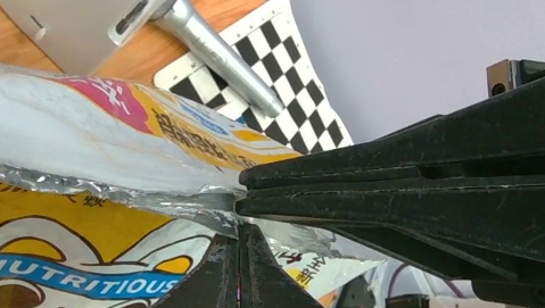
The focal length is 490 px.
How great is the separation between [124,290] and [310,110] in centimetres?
58.0

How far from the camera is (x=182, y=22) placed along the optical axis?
1.657 ft

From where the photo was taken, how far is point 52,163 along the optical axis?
0.101 meters

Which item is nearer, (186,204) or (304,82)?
(186,204)

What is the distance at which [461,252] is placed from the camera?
12.2cm

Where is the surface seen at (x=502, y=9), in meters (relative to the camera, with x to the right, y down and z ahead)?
(0.301, -0.190, 0.670)

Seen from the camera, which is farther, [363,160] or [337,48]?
[337,48]

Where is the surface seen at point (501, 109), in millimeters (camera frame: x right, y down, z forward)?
(49, -9, 109)

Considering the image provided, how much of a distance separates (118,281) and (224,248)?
0.076m

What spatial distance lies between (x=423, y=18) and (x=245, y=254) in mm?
672

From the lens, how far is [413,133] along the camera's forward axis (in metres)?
0.116

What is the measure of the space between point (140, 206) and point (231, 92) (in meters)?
0.491

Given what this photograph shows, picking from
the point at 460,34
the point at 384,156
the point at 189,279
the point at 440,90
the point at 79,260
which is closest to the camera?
the point at 189,279

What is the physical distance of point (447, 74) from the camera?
742mm

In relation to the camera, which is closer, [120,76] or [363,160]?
[363,160]

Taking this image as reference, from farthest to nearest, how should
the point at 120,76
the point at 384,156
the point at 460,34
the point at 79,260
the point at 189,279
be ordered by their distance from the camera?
the point at 460,34, the point at 120,76, the point at 79,260, the point at 384,156, the point at 189,279

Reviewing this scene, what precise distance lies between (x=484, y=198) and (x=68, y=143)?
91mm

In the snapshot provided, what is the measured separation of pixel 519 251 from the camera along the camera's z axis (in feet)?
0.338

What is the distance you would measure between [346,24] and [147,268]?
646 mm

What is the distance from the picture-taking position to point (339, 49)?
784 mm

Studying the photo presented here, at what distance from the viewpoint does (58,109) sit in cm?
11.3

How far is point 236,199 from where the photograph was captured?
131 millimetres

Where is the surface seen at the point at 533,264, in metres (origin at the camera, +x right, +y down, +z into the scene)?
(0.065, 0.028, 0.125)
